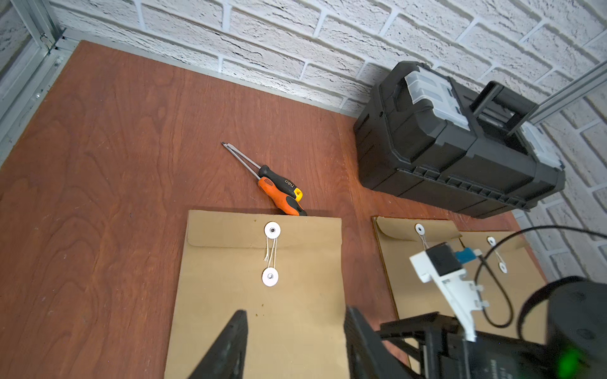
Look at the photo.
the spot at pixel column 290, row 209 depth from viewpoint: 35 cm.
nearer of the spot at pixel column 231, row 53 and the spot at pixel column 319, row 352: The spot at pixel column 319, row 352.
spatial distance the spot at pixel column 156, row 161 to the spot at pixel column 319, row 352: 36 cm.
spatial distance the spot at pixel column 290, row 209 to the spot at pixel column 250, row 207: 7 cm.
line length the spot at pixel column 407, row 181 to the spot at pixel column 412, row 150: 8 cm.
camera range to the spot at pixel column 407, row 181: 43 cm.
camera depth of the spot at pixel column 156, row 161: 33 cm.
